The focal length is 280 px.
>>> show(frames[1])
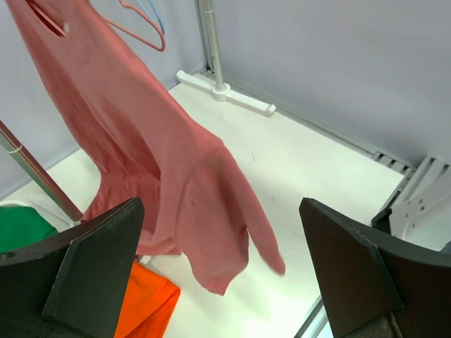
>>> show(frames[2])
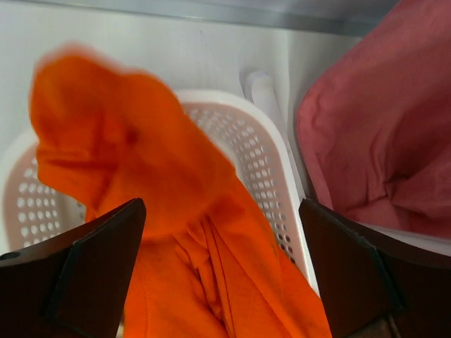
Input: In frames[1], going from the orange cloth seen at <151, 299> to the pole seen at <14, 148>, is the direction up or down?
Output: Up.
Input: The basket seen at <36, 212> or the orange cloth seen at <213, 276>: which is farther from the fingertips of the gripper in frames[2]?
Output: The basket.
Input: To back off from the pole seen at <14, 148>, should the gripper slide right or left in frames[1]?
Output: Right.
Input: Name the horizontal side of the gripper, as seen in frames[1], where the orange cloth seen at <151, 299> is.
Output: Left.
